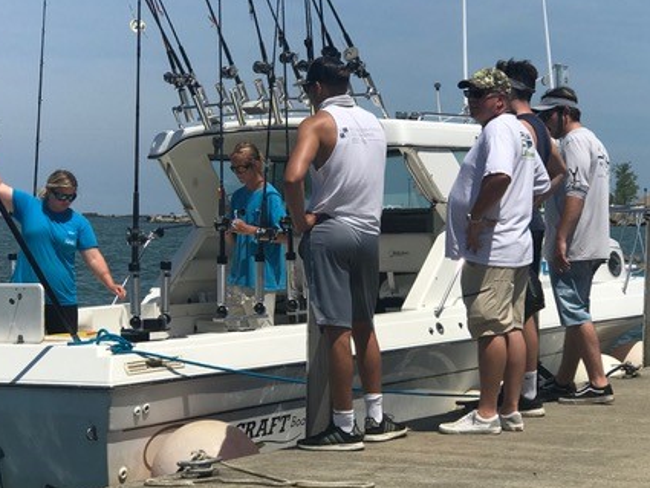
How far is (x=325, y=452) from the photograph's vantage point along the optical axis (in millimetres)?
6551

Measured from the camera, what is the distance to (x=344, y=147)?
640cm

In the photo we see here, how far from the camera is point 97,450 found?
7.01m

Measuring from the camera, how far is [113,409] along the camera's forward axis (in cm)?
700

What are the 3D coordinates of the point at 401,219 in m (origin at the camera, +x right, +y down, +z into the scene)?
(0.59, -0.19, 10.65)

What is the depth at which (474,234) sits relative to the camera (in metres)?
6.62

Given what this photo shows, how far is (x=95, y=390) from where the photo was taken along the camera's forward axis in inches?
275

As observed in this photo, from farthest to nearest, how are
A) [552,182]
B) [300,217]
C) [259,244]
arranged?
[259,244], [552,182], [300,217]

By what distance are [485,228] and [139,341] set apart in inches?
79.3

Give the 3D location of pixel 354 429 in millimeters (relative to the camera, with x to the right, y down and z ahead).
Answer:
(141, 898, 6674)

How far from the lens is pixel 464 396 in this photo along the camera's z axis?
8647 mm

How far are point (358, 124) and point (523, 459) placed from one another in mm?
1725

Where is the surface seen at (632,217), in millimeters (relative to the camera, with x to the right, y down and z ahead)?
(2829, -239, 12632)

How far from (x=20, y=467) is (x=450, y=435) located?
228 centimetres

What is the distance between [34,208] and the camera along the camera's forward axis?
8129 millimetres

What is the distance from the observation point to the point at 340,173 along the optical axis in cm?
640

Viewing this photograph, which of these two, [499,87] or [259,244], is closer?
[499,87]

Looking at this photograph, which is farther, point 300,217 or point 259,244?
point 259,244

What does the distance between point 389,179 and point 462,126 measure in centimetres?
69

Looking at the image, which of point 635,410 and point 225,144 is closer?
point 635,410

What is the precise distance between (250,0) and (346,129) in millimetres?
5354

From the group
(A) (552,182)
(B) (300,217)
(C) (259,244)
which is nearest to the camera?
(B) (300,217)

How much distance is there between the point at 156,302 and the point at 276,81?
211 centimetres
